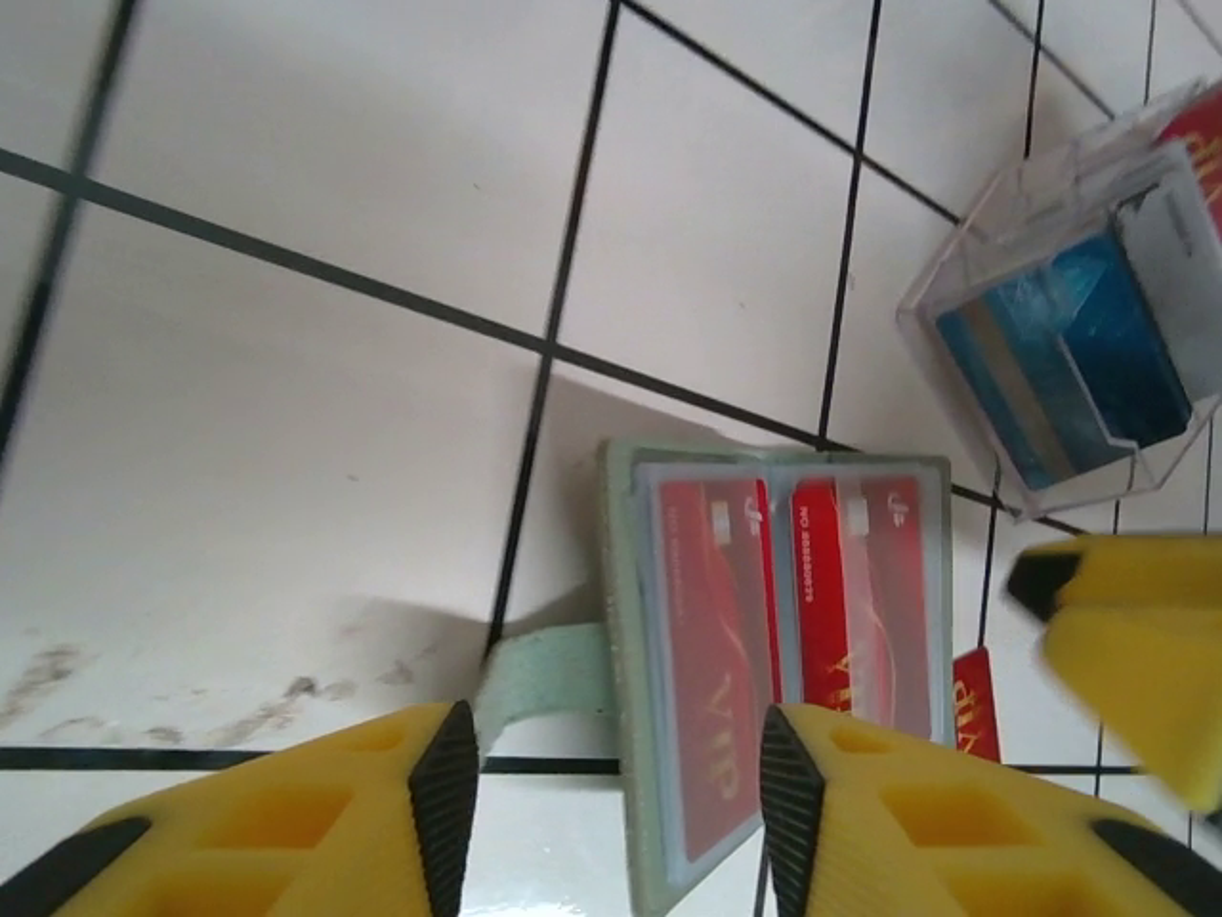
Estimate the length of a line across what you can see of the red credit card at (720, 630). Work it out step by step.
Actual size ≈ 8.5 cm
Edge pixels: (711, 483), (734, 830)
Apparent size = √((734 - 711)² + (830 - 483)²) = 348 px
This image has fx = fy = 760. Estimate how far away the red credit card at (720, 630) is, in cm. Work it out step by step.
Depth = focal length × actual size / apparent size = 760 × 8.5 / 348 = 18.6 cm
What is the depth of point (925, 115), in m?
0.275
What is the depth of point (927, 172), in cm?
27.4
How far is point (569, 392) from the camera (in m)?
0.190
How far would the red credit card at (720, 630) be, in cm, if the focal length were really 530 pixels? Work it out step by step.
Depth = focal length × actual size / apparent size = 530 × 8.5 / 348 = 12.9 cm
